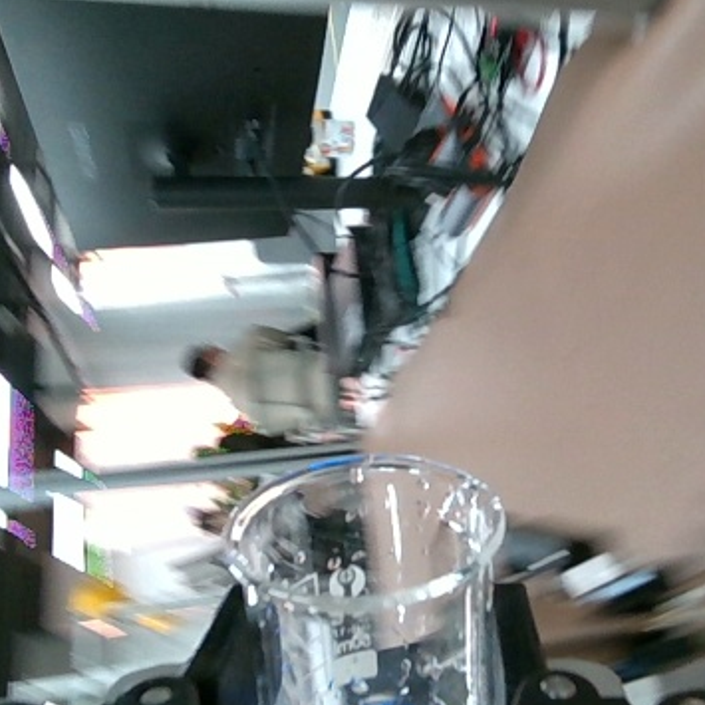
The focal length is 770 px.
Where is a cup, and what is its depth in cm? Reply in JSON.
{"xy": [360, 557], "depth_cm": 16.3}
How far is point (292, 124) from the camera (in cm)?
93.3
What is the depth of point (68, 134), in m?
0.864
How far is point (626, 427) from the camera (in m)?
0.515
